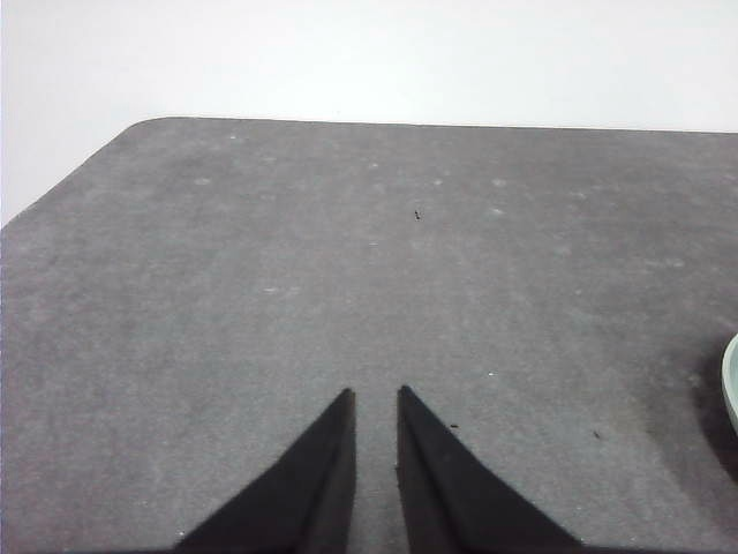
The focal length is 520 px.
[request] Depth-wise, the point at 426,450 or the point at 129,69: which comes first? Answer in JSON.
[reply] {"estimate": "point at 426,450"}
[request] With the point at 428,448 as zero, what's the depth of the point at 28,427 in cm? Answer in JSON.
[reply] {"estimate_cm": 17.0}
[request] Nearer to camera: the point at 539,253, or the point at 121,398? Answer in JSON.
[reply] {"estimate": "point at 121,398"}
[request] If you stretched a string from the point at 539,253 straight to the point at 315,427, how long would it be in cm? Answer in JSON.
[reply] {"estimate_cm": 36.2}
